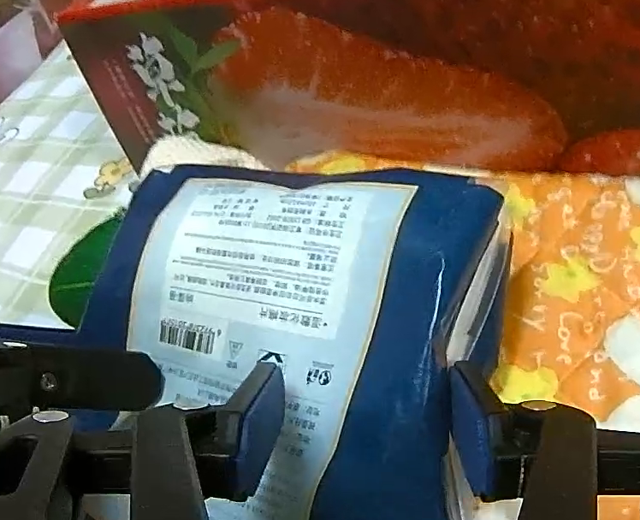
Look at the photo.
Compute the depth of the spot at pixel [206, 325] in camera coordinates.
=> about 17.2 centimeters
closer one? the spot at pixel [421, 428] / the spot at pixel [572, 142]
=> the spot at pixel [421, 428]
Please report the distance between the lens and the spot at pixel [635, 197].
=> about 19.6 centimeters
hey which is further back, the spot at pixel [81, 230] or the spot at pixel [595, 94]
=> the spot at pixel [81, 230]
